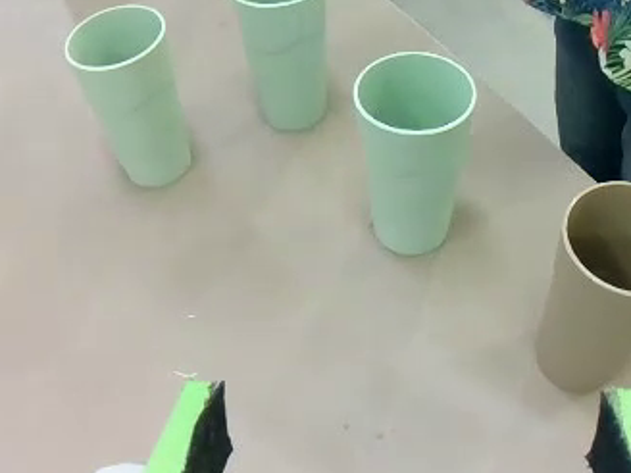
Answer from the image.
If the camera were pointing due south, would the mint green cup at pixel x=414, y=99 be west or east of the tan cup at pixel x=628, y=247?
east
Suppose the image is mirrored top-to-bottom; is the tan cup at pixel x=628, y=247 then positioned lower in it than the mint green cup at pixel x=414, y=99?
no
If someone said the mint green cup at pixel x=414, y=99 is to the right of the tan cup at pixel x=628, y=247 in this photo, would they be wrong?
yes
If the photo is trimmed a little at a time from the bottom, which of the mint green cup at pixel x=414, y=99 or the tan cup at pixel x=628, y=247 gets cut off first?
the tan cup
